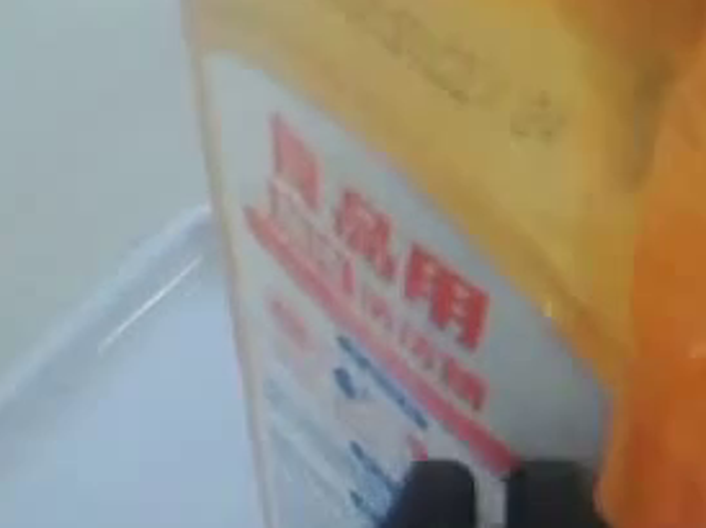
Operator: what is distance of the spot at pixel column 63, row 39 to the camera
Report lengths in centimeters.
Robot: 44.4 cm
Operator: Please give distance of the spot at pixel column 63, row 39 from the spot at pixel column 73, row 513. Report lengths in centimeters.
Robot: 18.5 cm
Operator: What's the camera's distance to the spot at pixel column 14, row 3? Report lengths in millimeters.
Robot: 459 mm
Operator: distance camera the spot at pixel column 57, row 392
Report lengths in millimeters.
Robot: 347 mm
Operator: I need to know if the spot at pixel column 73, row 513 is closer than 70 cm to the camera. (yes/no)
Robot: Yes
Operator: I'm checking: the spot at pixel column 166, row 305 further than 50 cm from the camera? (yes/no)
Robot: No
